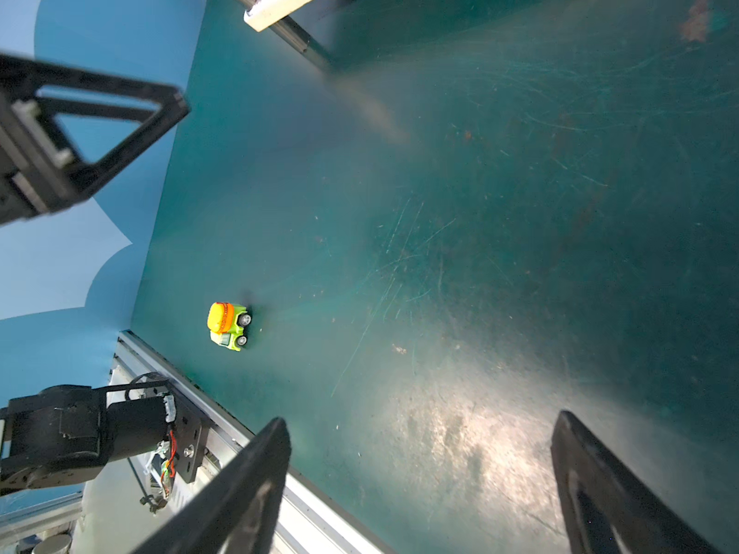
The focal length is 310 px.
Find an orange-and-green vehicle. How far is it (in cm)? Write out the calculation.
Pixel: (230, 318)
Opposite edges: (224, 346), (232, 304)
Span in the image = sqrt((232 - 224)**2 + (346 - 304)**2) = 43 px
Real span ~ 4.6 cm
Distance = focal length * real span / span in the image = 310 * 4.6 / 43 = 33.2 cm
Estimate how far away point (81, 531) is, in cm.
55.8
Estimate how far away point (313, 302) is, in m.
0.310
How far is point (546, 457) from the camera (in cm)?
17.5
